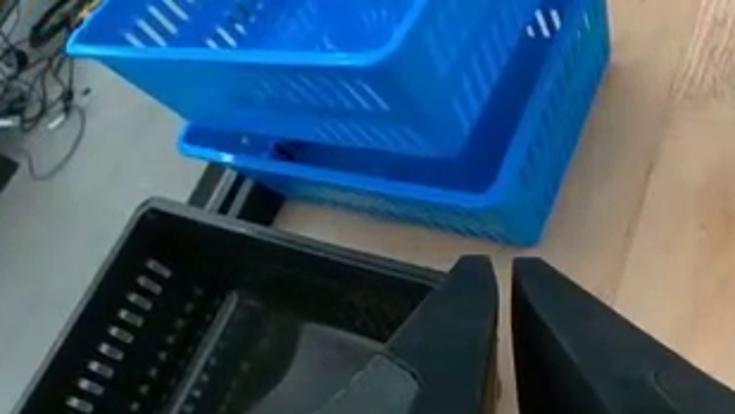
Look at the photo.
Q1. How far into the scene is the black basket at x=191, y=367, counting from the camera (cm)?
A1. approximately 31.0cm

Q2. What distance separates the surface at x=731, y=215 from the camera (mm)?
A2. approximately 236mm

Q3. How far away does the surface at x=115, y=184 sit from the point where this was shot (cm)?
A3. approximately 190.0cm

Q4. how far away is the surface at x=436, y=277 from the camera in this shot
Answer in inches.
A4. approximately 8.6in

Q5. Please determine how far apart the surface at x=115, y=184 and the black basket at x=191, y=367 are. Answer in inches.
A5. approximately 66.1in

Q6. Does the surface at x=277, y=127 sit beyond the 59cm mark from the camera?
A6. no

